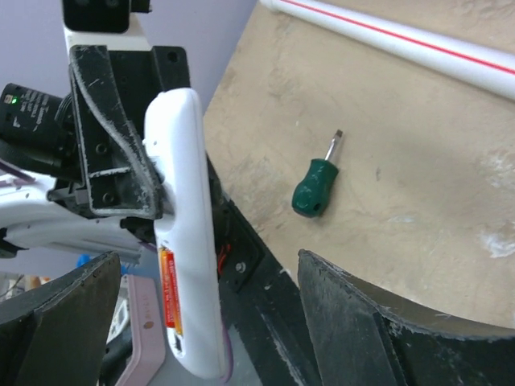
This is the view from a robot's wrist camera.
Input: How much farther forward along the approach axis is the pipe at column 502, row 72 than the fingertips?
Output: 13.3 cm.
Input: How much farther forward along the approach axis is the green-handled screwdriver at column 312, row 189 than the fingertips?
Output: 16.2 cm.
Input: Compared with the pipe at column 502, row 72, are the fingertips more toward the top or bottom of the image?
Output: Bottom.
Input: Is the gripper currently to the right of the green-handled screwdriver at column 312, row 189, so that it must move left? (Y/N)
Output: N.
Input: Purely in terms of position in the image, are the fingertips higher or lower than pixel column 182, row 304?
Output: Higher.
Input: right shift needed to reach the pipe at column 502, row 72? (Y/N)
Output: Y.
